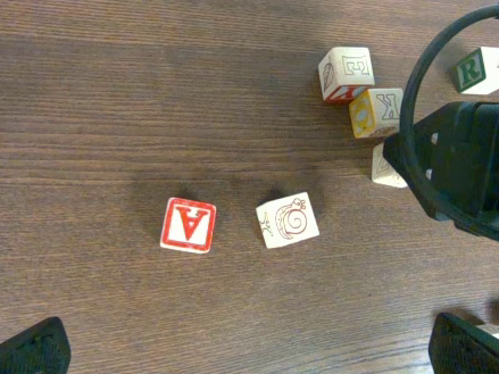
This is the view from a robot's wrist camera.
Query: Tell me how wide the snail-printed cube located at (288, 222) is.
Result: 3.6 cm.
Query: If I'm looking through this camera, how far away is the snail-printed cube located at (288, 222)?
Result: 24.4 cm.
